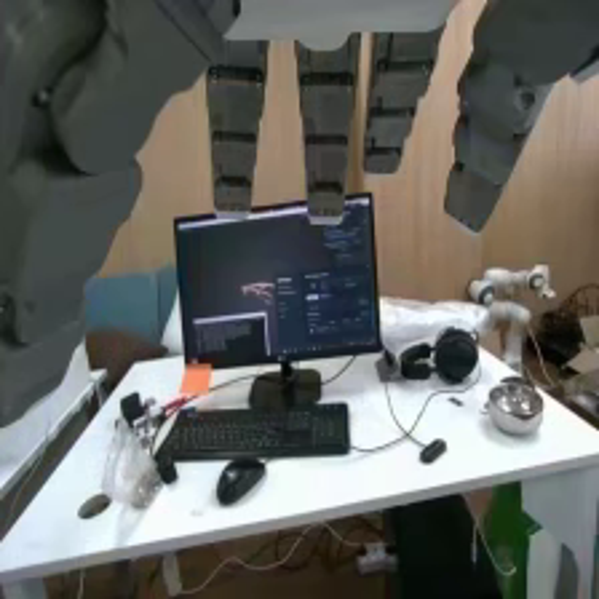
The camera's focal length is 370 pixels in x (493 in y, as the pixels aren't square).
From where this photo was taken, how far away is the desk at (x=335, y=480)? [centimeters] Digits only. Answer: 72.9
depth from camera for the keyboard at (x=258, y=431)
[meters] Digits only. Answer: 0.867
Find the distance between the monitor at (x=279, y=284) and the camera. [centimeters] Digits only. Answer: 99.7
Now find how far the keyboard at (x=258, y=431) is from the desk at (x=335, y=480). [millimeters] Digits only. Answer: 223
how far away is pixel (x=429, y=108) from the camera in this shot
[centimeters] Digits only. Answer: 257.3
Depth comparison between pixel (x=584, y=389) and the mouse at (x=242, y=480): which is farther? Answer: pixel (x=584, y=389)
